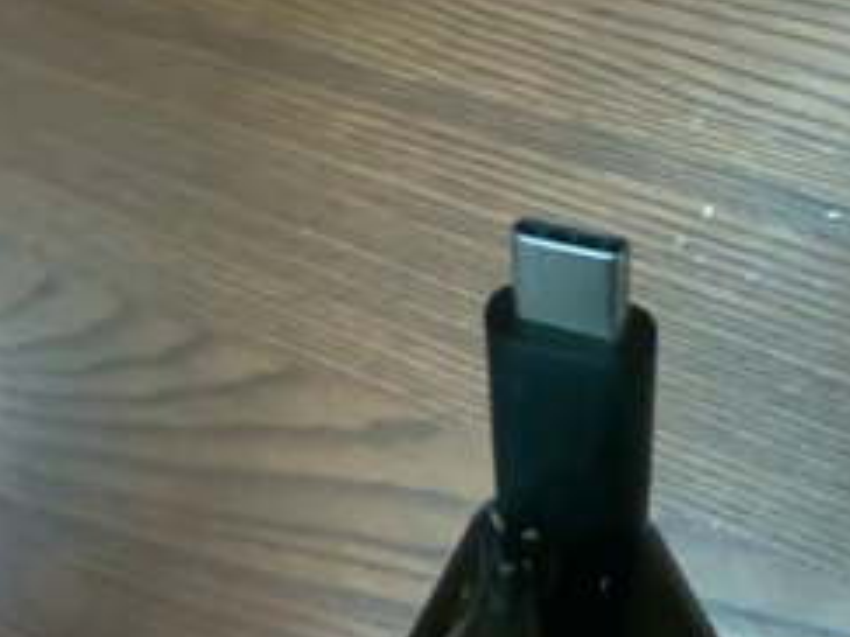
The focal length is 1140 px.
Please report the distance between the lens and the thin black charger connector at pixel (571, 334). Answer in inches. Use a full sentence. The estimated depth of the thin black charger connector at pixel (571, 334) from the camera is 3 inches.
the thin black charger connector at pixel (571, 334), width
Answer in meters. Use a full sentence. The true width of the thin black charger connector at pixel (571, 334) is 0.01 meters.
